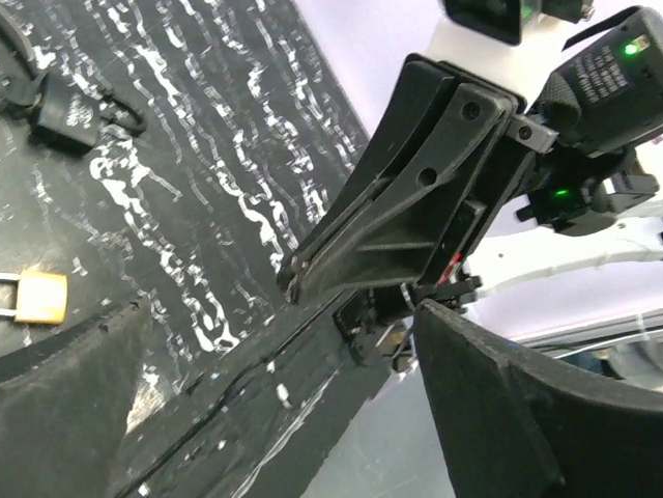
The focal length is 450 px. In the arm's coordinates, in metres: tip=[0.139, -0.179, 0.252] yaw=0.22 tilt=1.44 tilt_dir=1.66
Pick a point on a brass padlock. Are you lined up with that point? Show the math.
Brass padlock: pixel (40, 298)
Going straight down, the gripper lands at: (33, 403)
Error right in the picture ~ -0.017 m
Error up in the picture ~ 0.067 m
Picture right, in the arm's axes = (cos(yaw), sin(yaw)) = (cos(0.22), sin(0.22)) = (0.976, 0.218)
Picture up, in the arm's axes = (-sin(yaw), cos(yaw)) = (-0.218, 0.976)
Move = error right * picture right + error up * picture up = -0.017 * (0.976, 0.218) + 0.067 * (-0.218, 0.976) = (-0.031, 0.062) m
Target = tip + move = (0.139, -0.179) + (-0.031, 0.062) = (0.108, -0.117) m
Distance to move = sqrt((-0.031)**2 + 0.062**2) = 0.069 m
Lined up (within 0.02 m)? 0.069 >= 0.02, so no
